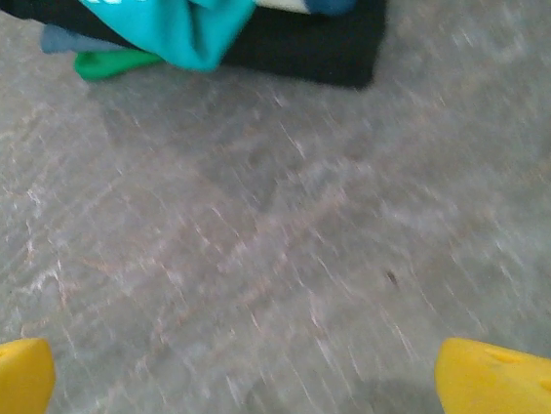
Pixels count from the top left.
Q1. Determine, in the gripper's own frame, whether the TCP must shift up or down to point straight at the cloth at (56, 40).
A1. Up

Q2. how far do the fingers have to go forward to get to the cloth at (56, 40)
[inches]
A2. About 9.7 inches

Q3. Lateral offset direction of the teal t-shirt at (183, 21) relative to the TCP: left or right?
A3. Left

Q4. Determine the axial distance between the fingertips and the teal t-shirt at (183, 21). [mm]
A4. About 117 millimeters

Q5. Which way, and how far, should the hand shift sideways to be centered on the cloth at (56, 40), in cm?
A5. Left 14.2 centimeters

